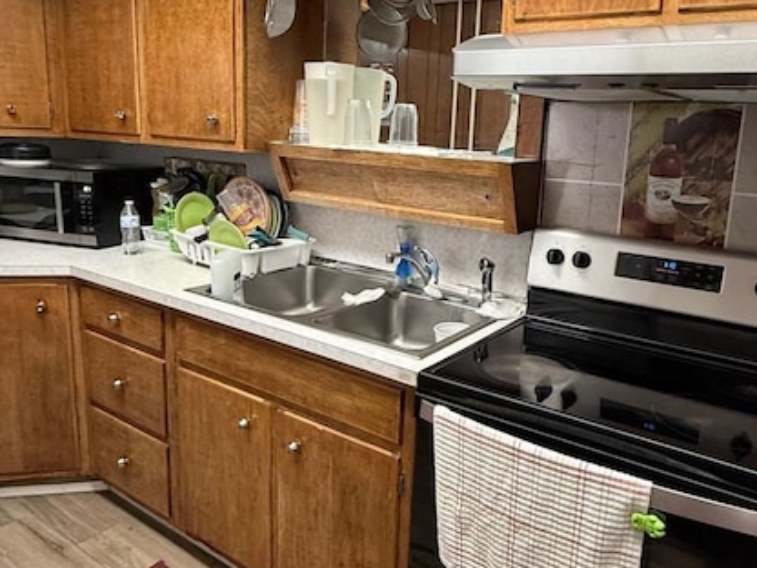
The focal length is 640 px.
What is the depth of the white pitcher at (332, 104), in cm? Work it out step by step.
Endpoints: (329, 61), (325, 146)
True span ≈ 26.8 cm
Apparent span = sqrt((329 - 325)^2 + (146 - 61)^2) = 85 px
Distance from the camera = focal length * true span / apparent span = 640 * 26.8 / 85 = 201.8 cm
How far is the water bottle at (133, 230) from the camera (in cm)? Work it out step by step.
Endpoints: (129, 199), (133, 254)
True span ≈ 21.6 cm
Apparent span = sqrt((133 - 129)^2 + (254 - 199)^2) = 55 px
Distance from the camera = focal length * true span / apparent span = 640 * 21.6 / 55 = 251.3 cm
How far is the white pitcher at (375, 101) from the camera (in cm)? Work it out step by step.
Endpoints: (375, 67), (373, 144)
True span ≈ 24.4 cm
Apparent span = sqrt((375 - 373)^2 + (144 - 67)^2) = 77 px
Distance from the camera = focal length * true span / apparent span = 640 * 24.4 / 77 = 202.8 cm
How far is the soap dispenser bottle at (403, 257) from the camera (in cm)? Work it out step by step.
Endpoints: (405, 224), (405, 284)
True span ≈ 18.6 cm
Apparent span = 284 - 224 = 60 px
Distance from the camera = focal length * true span / apparent span = 640 * 18.6 / 60 = 198.4 cm
